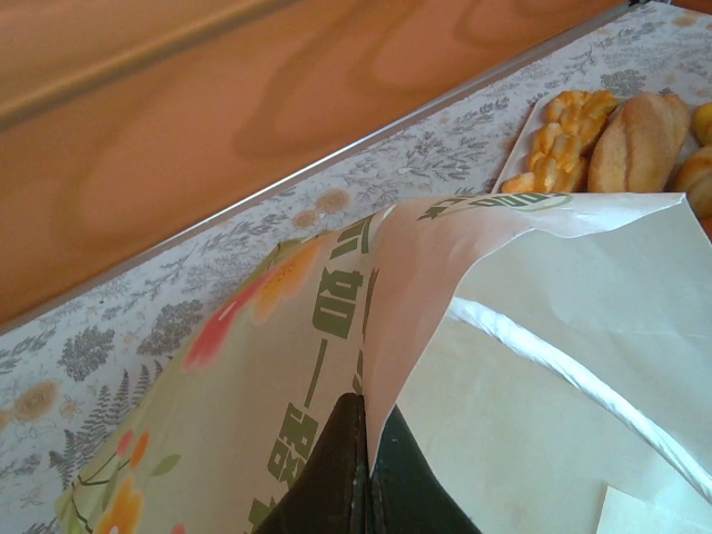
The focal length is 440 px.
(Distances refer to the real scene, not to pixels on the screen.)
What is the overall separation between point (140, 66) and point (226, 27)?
0.09m

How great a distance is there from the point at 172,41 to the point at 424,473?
48.0cm

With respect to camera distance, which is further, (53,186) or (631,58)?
(631,58)

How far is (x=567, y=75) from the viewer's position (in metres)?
0.58

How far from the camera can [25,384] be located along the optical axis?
1.386 feet

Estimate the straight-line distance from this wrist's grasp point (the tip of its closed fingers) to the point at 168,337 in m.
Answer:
0.38

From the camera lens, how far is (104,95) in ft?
1.38

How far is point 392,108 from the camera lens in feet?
1.98

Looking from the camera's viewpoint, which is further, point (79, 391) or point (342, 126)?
point (342, 126)

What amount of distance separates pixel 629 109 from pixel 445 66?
0.849ft

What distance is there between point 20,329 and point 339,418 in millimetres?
538

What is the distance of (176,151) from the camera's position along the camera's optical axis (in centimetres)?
49.2

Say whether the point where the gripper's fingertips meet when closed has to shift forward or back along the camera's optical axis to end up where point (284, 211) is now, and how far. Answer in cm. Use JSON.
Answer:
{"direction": "forward", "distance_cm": 41.6}

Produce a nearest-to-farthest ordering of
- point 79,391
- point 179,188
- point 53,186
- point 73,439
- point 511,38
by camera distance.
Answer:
point 73,439 → point 79,391 → point 53,186 → point 179,188 → point 511,38

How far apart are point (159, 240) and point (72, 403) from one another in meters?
0.22

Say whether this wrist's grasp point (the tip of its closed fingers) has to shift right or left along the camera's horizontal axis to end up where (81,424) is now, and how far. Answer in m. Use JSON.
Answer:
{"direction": "left", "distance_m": 0.248}

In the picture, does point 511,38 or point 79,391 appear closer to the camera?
point 79,391

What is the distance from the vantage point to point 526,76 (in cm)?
59.5

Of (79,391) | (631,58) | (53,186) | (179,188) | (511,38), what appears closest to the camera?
(79,391)

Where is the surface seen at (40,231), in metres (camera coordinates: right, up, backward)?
(-0.345, 0.037, -0.468)

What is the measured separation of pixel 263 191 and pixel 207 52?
0.17 metres

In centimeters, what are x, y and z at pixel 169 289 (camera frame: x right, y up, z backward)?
(-20.2, -2.6, -46.8)

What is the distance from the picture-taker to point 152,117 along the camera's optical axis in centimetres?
45.7

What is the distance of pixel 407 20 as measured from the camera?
537 mm

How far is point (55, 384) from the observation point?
1.365 feet

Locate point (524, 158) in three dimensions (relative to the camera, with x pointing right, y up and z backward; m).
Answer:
(0.186, 0.119, -0.479)

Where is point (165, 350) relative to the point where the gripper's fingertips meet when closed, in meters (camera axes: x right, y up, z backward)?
(-0.187, -0.049, -0.322)
